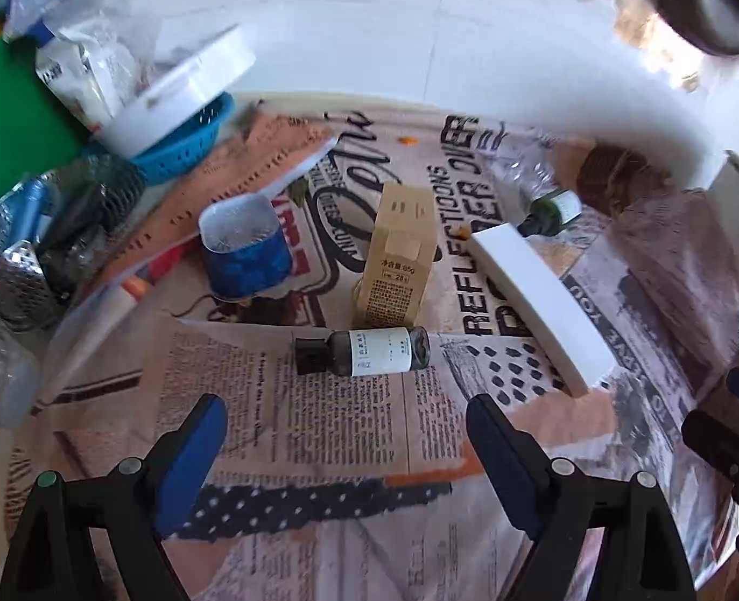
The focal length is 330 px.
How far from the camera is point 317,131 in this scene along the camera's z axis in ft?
1.045

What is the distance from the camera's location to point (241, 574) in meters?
0.114

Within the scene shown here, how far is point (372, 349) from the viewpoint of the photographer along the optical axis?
191 mm

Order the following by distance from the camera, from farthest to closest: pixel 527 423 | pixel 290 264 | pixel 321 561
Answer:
1. pixel 290 264
2. pixel 527 423
3. pixel 321 561

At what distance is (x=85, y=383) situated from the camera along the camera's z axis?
0.164 metres

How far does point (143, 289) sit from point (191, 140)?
15.6 centimetres

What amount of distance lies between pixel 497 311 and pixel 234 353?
0.191 m

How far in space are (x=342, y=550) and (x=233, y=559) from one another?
2.20 inches

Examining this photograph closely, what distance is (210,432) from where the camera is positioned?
3.45 inches

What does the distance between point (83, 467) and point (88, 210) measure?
0.635 feet

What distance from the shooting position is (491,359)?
215 millimetres

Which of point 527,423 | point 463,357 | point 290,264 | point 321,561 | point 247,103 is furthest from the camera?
point 247,103

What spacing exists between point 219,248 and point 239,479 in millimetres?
148

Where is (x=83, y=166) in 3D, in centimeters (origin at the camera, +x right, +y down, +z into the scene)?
(-26.7, -13.2, 20.7)

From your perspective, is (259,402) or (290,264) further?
(290,264)

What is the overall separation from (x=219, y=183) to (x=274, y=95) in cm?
12.4

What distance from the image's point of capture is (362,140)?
0.329 meters

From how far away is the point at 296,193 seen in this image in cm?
29.8

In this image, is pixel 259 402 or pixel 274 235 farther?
pixel 274 235

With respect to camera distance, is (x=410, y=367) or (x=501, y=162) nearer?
(x=410, y=367)

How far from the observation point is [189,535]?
12.3 cm

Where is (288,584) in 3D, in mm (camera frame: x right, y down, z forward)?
(-37, 140, 115)

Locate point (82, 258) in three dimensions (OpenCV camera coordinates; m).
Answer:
(-0.195, -0.031, 0.163)
